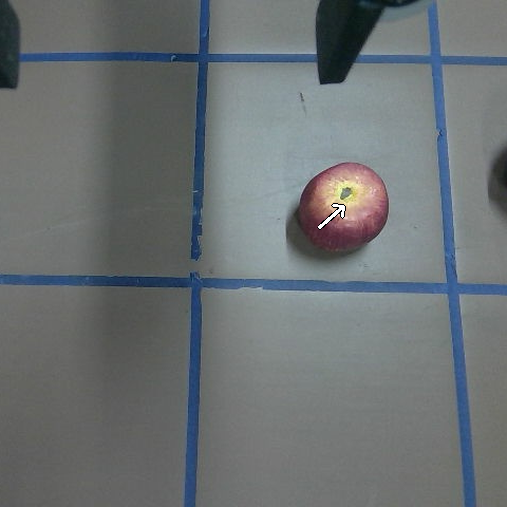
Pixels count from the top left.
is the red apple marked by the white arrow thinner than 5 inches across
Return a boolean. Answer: true
